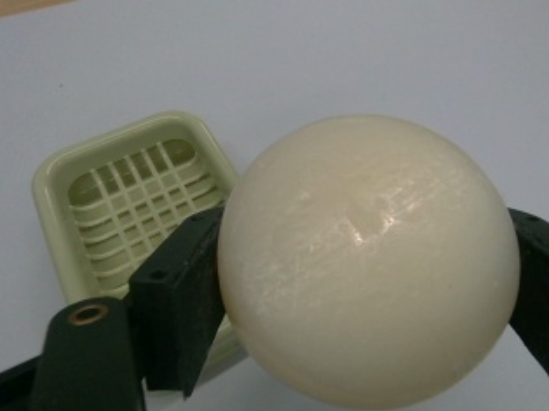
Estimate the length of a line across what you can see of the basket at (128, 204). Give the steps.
Real size ~ 8.7 cm
Edge pixels: (45, 241), (234, 169)
Size in pixels = sqrt((234 - 45)**2 + (241 - 169)**2) = 202 px
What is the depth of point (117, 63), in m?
0.260
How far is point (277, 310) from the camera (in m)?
0.070
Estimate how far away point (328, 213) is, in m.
0.073
